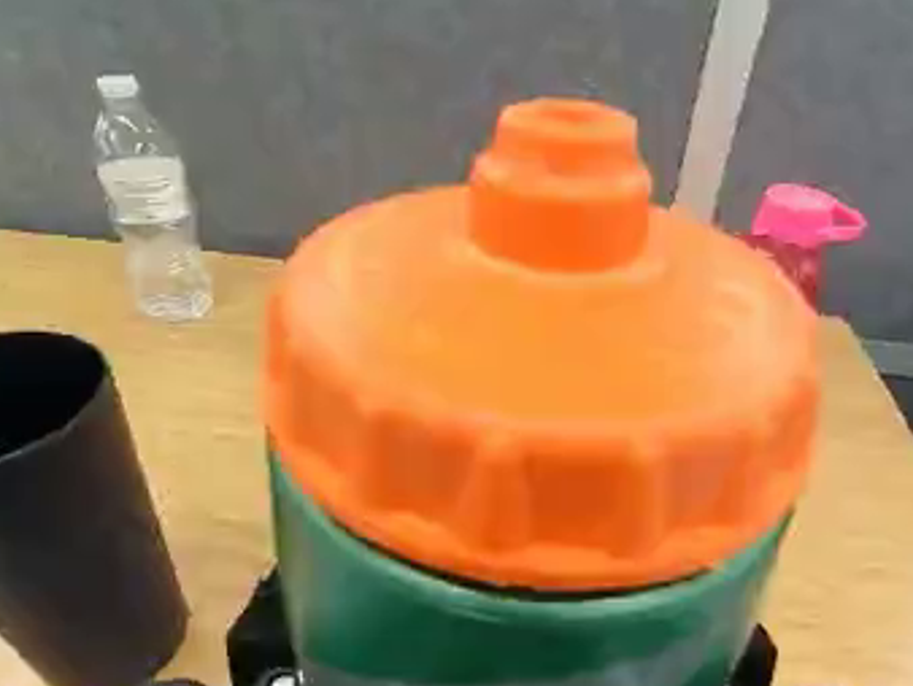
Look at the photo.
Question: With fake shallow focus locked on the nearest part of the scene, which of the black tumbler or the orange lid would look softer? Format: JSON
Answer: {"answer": "the black tumbler"}

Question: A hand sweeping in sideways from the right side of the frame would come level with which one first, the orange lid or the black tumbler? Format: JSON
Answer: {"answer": "the orange lid"}

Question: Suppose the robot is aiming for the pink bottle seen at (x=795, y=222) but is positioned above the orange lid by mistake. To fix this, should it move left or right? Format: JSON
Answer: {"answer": "right"}

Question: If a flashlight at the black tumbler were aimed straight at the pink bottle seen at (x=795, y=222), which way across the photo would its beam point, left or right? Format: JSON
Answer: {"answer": "right"}

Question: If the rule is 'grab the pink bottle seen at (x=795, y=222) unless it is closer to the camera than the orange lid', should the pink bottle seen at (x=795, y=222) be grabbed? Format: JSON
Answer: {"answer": "yes"}

